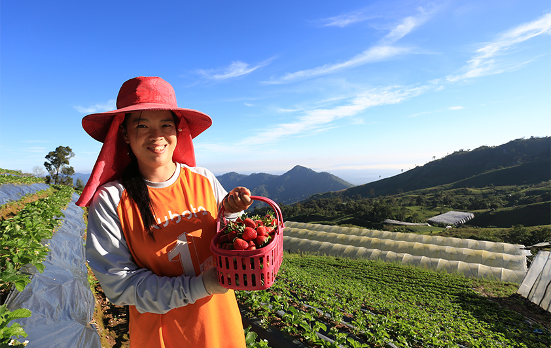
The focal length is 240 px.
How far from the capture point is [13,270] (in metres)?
2.78

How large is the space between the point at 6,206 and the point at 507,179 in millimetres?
98950

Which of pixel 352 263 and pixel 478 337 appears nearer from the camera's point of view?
pixel 478 337

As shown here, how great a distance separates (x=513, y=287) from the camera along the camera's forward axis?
40.4ft

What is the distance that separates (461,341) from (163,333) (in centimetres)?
674

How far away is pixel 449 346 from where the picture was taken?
162 inches

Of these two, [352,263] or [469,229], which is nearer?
[352,263]

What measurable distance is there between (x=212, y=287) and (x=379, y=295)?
9928mm

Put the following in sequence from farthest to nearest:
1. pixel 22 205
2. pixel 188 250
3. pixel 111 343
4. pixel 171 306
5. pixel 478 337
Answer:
1. pixel 22 205
2. pixel 478 337
3. pixel 111 343
4. pixel 188 250
5. pixel 171 306

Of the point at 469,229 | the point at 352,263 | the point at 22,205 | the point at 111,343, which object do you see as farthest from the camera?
the point at 469,229

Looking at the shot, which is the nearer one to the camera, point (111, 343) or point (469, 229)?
point (111, 343)

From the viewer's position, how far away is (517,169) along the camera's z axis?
72.6 m

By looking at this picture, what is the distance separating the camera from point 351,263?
54.3 ft

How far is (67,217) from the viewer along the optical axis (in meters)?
7.91

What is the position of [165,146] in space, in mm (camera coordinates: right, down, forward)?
(-635, -158, 1407)

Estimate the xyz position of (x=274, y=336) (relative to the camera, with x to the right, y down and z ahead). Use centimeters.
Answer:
(-1, 194, 293)

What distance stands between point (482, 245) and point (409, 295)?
1473 cm

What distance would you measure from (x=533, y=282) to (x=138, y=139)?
1566cm

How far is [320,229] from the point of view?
29.5m

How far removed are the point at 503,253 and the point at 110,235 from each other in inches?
986

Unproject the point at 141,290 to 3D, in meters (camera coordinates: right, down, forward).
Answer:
(-0.62, 0.54, 1.13)

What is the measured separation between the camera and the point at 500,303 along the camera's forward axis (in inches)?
392

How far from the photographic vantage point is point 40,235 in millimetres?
4148
